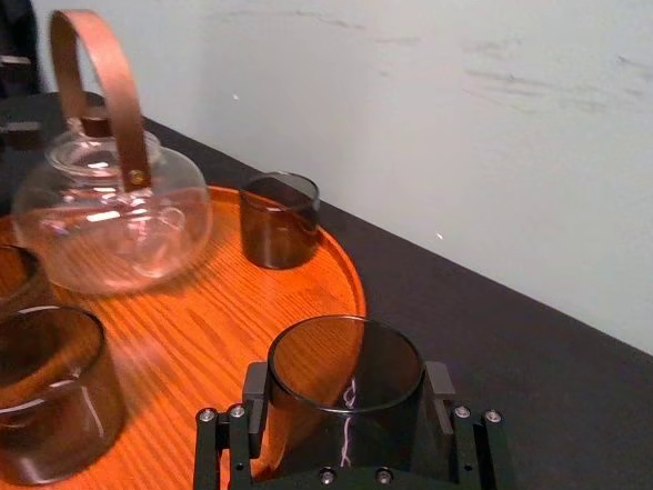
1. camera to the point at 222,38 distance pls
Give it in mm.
Around 495 millimeters.
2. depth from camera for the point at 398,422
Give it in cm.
Around 16.2 centimeters.
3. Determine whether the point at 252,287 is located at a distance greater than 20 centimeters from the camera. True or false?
True.
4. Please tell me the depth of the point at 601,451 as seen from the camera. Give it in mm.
Around 243 millimeters.
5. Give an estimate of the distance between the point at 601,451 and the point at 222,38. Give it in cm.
Around 51.2 centimeters.
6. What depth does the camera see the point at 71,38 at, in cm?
Around 31.0 centimeters.
